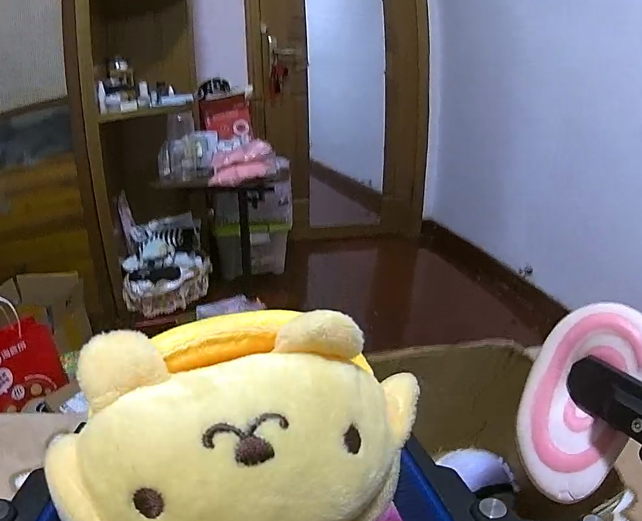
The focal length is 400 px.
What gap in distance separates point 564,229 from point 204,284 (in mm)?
1313

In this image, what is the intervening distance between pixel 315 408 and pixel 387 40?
2.034 m

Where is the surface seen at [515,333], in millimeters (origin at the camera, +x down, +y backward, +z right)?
(245, -1375, 757)

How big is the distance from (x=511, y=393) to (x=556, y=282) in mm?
1354

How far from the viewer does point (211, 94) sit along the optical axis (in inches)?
56.38

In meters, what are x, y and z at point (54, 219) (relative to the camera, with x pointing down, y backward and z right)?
(-0.160, -1.044, -0.820)

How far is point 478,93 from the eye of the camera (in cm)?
163.2

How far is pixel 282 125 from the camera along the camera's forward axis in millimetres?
1726

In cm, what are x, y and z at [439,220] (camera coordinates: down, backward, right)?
(-23.1, -209.7, 64.7)

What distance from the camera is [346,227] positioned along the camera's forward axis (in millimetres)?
2055

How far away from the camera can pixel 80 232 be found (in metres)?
1.075

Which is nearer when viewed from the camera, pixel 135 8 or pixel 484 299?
pixel 135 8

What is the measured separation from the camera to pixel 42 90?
0.849 metres

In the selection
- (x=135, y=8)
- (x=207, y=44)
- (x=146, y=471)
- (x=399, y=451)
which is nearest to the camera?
(x=146, y=471)

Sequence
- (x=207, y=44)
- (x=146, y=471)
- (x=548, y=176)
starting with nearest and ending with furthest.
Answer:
(x=146, y=471)
(x=548, y=176)
(x=207, y=44)

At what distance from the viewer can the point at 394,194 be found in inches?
80.91

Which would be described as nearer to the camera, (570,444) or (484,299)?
(570,444)

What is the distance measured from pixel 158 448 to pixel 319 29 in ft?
6.446

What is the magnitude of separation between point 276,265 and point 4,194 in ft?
3.436

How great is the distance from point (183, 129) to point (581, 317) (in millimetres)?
1101

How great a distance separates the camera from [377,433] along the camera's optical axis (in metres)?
0.085

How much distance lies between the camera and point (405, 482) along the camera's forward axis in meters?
0.089

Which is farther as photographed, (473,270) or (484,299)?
(473,270)
